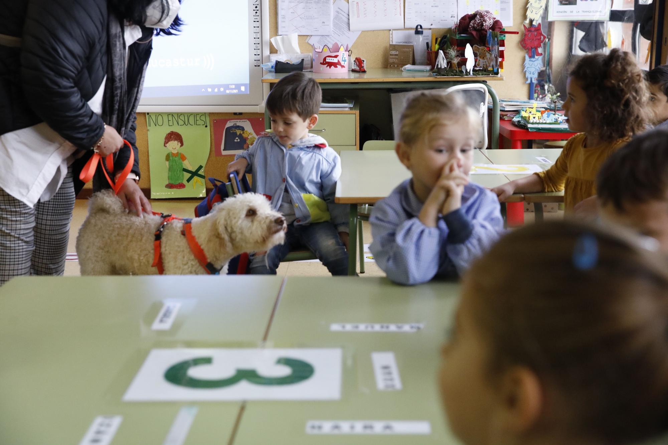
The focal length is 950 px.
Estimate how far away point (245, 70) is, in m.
4.125
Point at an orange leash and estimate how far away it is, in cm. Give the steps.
Location: (109, 164)
Edges: (79, 174), (133, 163)
Size in pixels = √((133 − 79)² + (174 − 163)²) = 55 px
Real size ≈ 12.6 cm
Depth = focal length × real size / size in pixels = 950 × 12.6 / 55 = 217.6 cm
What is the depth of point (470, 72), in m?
3.657
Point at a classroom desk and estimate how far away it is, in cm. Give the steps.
Location: (396, 82)
Edges: (266, 74), (496, 96)
Size in pixels = √((496 − 266)² + (96 − 74)²) = 231 px
Real size ≈ 88.7 cm
Depth = focal length × real size / size in pixels = 950 × 88.7 / 231 = 364.8 cm
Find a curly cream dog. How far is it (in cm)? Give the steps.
Location: (137, 236)
Edges: (76, 244), (285, 226)
Size in pixels = √((285 − 76)² + (244 − 226)²) = 210 px
Real size ≈ 52.3 cm
Depth = focal length × real size / size in pixels = 950 × 52.3 / 210 = 236.6 cm
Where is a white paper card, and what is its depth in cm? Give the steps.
Location: (237, 374)
Edges: (133, 380), (339, 372)
Size in pixels = √((339 − 133)² + (380 − 372)²) = 206 px
Real size ≈ 32.0 cm
Depth = focal length × real size / size in pixels = 950 × 32.0 / 206 = 147.6 cm
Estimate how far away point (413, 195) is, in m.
1.829
